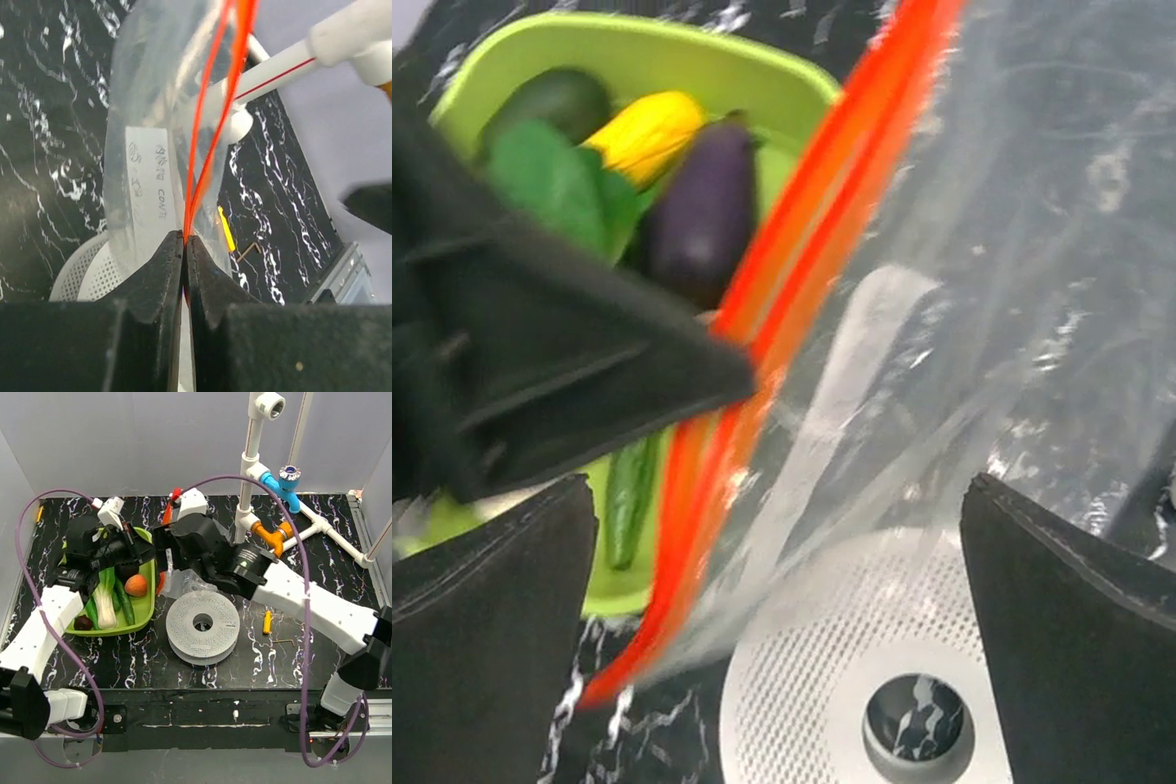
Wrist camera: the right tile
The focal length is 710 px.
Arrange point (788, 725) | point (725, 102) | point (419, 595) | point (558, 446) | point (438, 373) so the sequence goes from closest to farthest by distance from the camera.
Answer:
point (419, 595), point (438, 373), point (558, 446), point (788, 725), point (725, 102)

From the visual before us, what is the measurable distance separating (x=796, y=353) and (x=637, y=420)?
0.05 metres

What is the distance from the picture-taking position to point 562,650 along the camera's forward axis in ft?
0.41

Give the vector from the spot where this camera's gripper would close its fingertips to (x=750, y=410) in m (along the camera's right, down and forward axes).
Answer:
(-0.002, -0.014, 0.058)

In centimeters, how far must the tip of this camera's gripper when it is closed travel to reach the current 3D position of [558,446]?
6.2

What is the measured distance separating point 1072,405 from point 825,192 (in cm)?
30.5

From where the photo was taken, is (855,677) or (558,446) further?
(855,677)

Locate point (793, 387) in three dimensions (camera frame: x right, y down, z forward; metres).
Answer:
(0.003, -0.001, 0.216)

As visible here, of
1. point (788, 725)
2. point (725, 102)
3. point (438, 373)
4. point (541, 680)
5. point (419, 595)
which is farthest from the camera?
point (725, 102)

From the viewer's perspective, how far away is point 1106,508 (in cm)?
41.9

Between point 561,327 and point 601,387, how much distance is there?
0.02 metres

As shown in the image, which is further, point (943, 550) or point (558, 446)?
point (943, 550)

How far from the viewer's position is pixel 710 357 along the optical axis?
0.19 m

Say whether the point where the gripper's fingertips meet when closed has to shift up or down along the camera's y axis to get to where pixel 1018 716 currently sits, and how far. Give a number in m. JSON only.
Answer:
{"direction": "down", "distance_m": 0.032}

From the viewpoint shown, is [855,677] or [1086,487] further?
[1086,487]

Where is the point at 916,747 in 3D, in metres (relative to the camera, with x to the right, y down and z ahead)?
(0.067, 0.179, 0.352)

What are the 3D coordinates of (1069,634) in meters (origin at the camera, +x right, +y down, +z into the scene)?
(0.037, 0.031, 0.090)

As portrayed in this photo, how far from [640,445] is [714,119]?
236 millimetres

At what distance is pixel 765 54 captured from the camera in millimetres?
440

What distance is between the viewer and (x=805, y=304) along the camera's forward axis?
201 millimetres

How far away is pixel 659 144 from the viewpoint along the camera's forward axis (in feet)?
1.58

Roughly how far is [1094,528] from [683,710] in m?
0.27

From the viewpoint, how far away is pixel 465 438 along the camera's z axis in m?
0.16

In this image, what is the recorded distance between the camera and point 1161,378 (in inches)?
17.05

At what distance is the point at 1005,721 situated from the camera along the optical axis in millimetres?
116

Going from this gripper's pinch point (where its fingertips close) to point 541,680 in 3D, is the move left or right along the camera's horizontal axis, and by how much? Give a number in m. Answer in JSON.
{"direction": "left", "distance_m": 0.031}

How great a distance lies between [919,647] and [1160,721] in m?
0.30
